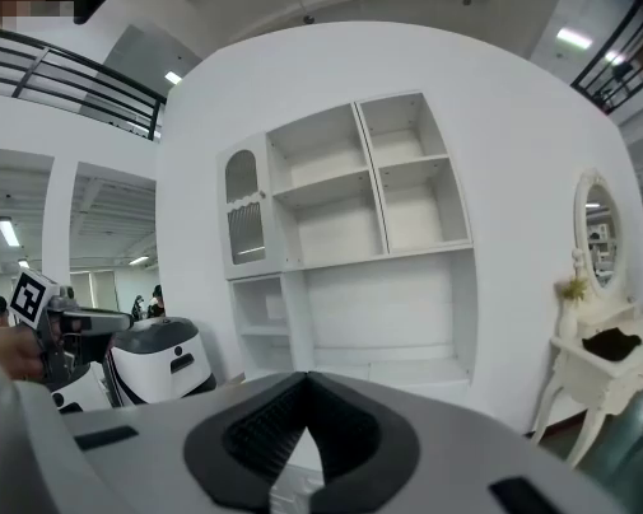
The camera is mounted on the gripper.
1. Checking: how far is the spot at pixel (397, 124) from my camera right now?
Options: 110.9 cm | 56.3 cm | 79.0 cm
79.0 cm
